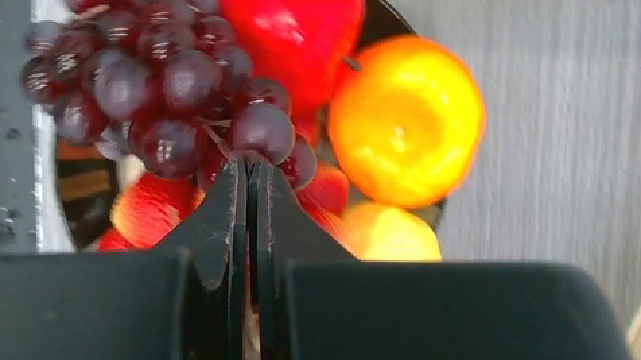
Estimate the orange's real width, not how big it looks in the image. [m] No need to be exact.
0.07 m
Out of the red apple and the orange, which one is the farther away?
the orange
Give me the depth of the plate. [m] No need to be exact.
0.28 m
